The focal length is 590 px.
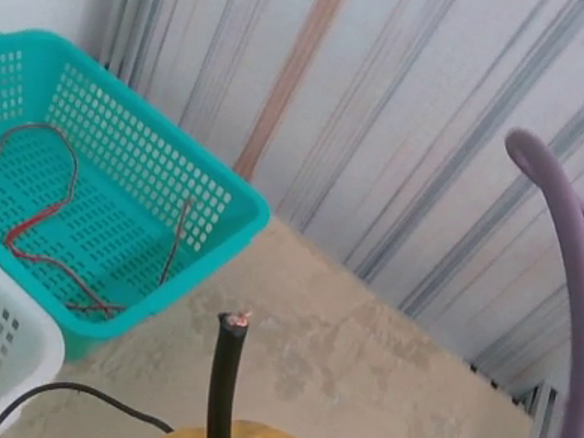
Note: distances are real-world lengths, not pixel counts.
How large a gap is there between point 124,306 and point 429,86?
41.4 centimetres

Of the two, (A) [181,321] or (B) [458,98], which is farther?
(B) [458,98]

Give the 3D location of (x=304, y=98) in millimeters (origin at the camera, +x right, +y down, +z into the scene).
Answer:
(14, -152, 761)

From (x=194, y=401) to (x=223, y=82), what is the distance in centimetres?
45.4

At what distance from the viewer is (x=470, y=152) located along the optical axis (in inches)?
27.44

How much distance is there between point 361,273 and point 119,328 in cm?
46.7

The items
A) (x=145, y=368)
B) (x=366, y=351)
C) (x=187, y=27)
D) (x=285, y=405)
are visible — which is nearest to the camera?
(x=145, y=368)

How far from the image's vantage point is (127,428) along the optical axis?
46.9 cm

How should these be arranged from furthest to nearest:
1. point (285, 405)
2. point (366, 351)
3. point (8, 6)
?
point (8, 6), point (366, 351), point (285, 405)

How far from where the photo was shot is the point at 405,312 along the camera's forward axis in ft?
2.673

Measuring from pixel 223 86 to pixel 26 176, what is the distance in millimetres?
307

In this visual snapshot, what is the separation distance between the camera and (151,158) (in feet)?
2.066

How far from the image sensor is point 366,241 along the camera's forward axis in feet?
2.626

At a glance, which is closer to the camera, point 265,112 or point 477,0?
point 477,0

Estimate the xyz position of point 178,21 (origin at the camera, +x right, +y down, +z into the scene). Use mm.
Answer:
(-156, -270, 799)

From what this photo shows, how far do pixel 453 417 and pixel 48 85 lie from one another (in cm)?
58.7

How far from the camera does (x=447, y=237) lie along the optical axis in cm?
74.7

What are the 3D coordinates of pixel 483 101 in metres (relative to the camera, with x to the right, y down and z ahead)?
(0.205, -0.126, 0.669)

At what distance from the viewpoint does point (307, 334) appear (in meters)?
0.641

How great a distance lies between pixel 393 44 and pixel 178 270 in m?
0.350

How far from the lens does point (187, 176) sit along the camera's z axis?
0.618 metres

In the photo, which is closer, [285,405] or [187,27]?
[285,405]

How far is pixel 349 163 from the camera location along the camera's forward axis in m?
0.768
